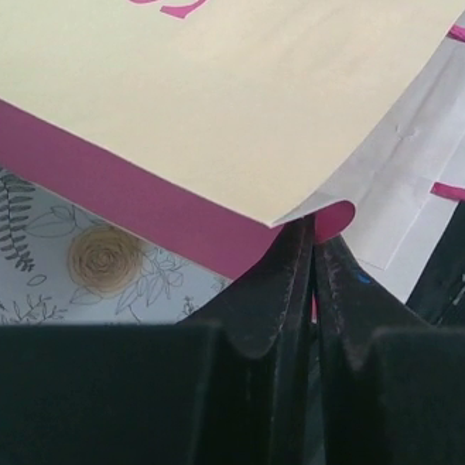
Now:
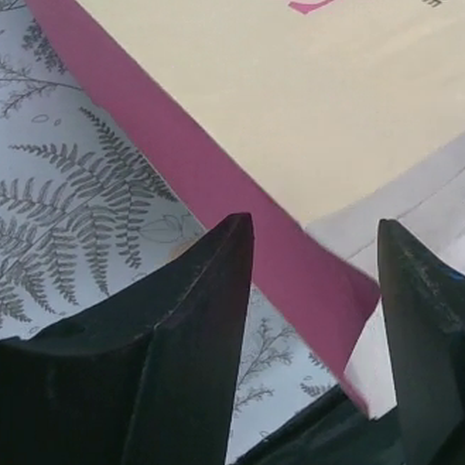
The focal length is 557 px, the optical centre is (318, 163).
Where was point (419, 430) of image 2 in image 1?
on the gripper
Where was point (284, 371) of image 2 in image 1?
hidden
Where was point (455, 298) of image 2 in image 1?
on the gripper
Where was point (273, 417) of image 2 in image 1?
hidden
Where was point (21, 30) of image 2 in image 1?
out of view
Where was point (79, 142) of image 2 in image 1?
out of view
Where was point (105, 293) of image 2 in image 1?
out of view
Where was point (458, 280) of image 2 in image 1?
on the gripper
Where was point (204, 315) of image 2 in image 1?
on the gripper
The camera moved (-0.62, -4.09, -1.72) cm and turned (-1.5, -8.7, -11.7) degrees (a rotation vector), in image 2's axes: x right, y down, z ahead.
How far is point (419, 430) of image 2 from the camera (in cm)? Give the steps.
Same point in image 1: it moves with the camera, so can't triangulate
Depth ≈ 8.5 cm
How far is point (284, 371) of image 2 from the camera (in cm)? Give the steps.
Same point in image 1: hidden, so can't triangulate
Depth ≈ 35.7 cm
